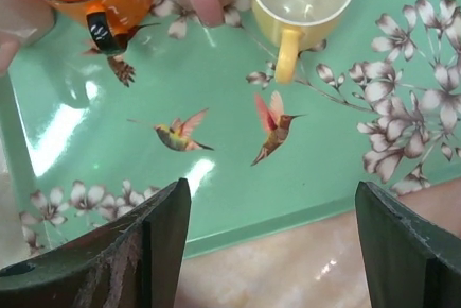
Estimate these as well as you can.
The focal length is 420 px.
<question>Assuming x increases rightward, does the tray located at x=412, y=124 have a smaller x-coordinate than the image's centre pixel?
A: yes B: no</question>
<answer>B</answer>
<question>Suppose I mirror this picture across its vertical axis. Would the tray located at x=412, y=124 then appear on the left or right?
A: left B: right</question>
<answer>A</answer>
